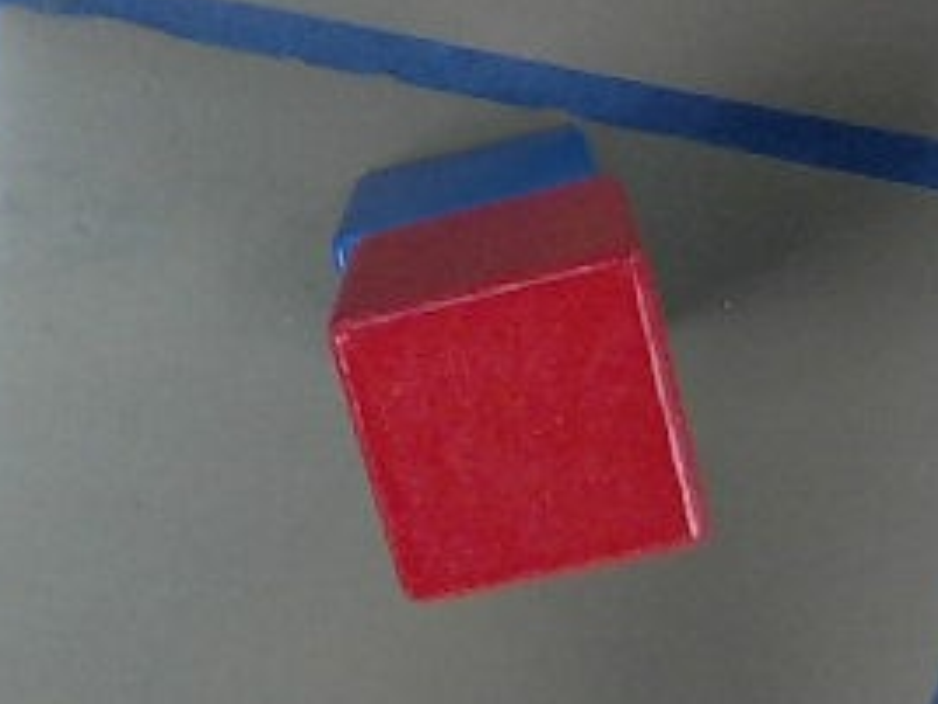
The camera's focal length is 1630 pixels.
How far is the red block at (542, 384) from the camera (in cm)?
24.2
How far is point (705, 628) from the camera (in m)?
0.357
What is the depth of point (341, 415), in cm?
35.0
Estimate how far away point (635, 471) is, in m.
0.245
